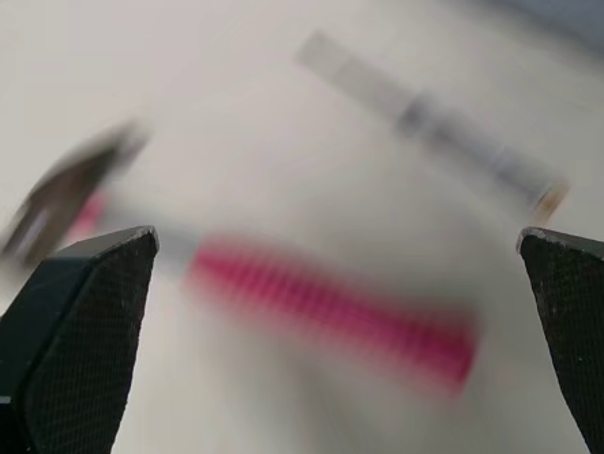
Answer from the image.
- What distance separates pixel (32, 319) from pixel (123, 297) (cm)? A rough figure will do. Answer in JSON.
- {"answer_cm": 2}
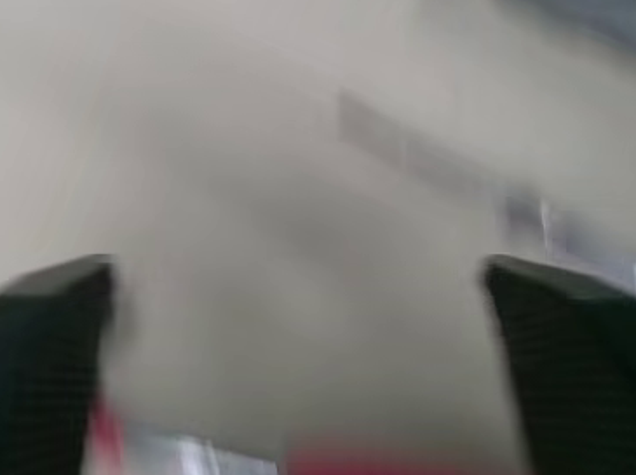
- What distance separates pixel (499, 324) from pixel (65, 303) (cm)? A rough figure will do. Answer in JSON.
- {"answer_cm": 6}
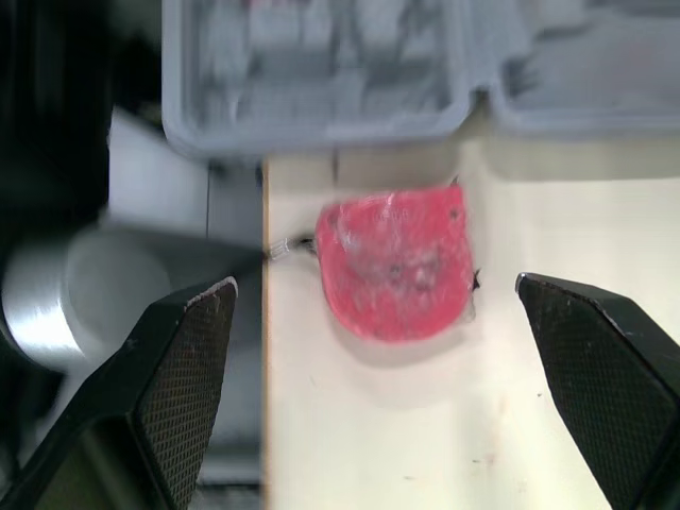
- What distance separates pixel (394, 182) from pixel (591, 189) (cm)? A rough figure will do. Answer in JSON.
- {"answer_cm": 8}
